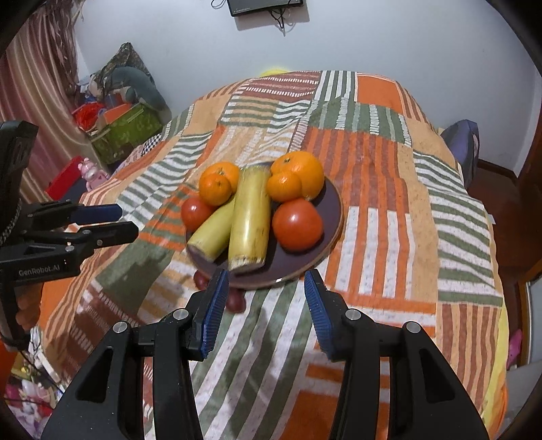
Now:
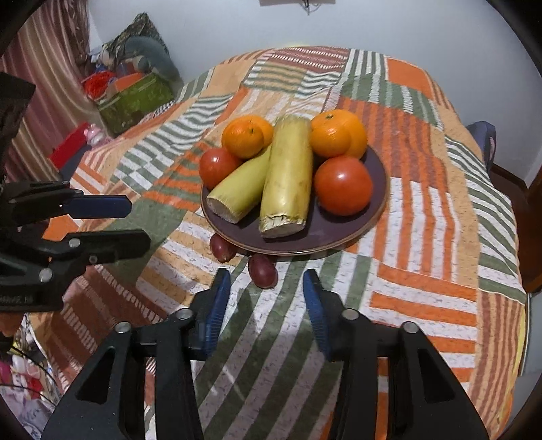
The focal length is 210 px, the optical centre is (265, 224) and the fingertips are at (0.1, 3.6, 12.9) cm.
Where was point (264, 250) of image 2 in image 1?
[234, 284]
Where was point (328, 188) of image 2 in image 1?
[282, 230]
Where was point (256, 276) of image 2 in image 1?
[228, 304]
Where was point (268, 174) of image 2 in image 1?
[233, 221]
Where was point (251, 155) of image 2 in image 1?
[221, 202]
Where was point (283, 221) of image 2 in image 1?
[245, 261]
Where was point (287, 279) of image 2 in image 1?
[253, 305]
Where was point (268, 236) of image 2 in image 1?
[237, 272]
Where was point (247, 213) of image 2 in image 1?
[221, 253]
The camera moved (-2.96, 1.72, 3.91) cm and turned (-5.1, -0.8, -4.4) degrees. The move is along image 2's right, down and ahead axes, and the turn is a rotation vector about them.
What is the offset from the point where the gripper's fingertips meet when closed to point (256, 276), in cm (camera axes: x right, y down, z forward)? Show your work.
In image 1: (228, 304)
Lens distortion: too large to triangulate
Estimated depth ≈ 14.4 cm
Right of the camera = (x - centre x) × depth / focal length = (256 - 265) × 14.4 / 210 = -0.6 cm
Down from the camera = (y - centre y) × depth / focal length = (276 - 224) × 14.4 / 210 = 3.6 cm
Offset = (right, down, depth) - fingertips = (-0.6, 3.6, 14.4) - (0.1, 3.6, 12.9) = (-0.7, 0.0, 1.5) cm
Between the fingers? maybe
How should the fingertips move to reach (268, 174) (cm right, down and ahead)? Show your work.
In image 1: (233, 221)
Lens distortion: small
Without the rotation = (233, 221) rotated by (5.1, 0.8, 4.4) degrees = (237, 200)
Shift in x = 237 - 268 = -31 px
Pixels from centre = 237 - 265 = -28 px
Depth = (focal length × move right - pixels from centre × move ahead) / shift = (210 × (-2.96) - (-28) × 3.91) / (-31) = (-621.6 - (-109.48)) / (-31) = -512.12 / (-31) = 16.5 cm
Right of the camera = (x - centre x) × depth / focal length = (268 - 265) × 16.5 / 210 = 0.2 cm
Down from the camera = (y - centre y) × depth / focal length = (174 - 224) × 16.5 / 210 = -3.9 cm
Offset = (right, down, depth) - fingertips = (0.2, -3.9, 16.5) - (0.1, 3.6, 12.9) = (0.1, -7.5, 3.6) cm
Between the fingers? no
